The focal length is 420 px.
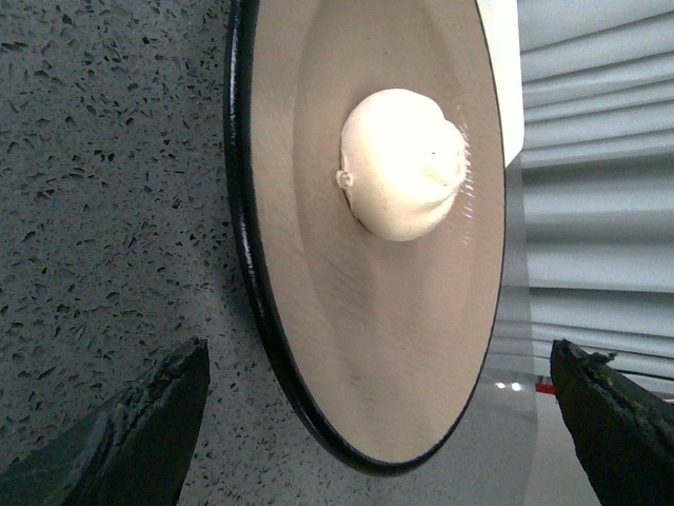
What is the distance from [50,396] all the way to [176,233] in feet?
0.169

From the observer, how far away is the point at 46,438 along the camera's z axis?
9.5 cm

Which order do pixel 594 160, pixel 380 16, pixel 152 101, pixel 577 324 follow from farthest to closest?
pixel 577 324 > pixel 594 160 > pixel 380 16 > pixel 152 101

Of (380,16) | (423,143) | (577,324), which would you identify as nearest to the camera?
(423,143)

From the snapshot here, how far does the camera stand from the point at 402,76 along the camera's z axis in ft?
0.633

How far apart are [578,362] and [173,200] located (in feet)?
0.368

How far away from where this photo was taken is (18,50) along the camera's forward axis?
0.297ft

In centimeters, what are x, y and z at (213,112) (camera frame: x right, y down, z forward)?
(-4.0, -4.7, 13.4)

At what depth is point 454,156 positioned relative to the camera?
14.8cm

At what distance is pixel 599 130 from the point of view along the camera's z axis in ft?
1.672

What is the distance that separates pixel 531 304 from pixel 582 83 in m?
0.322

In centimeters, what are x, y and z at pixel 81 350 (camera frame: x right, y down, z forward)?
(-6.2, 2.3, 10.1)

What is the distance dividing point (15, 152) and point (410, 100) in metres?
0.115

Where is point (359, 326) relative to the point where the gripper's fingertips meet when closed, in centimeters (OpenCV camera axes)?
(0.0, 0.3, 5.9)

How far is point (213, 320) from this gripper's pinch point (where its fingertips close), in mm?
59

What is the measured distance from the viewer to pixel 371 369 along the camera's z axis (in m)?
0.150

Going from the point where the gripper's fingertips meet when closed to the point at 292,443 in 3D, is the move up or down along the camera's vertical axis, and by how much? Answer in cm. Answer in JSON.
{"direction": "down", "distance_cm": 5.2}

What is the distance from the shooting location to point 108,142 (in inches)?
4.20

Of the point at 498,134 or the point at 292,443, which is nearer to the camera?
the point at 292,443

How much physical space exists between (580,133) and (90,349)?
0.585m

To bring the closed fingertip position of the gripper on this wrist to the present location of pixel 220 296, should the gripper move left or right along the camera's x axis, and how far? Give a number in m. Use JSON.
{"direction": "left", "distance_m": 0.046}

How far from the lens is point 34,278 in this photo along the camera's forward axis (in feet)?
0.305

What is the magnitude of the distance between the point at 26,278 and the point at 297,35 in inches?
3.41

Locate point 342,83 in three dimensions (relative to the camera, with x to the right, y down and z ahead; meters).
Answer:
(0.002, -0.066, 0.157)

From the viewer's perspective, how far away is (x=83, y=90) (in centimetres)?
10.1

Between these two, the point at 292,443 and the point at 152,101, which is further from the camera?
the point at 292,443

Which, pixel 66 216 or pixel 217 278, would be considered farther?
pixel 217 278
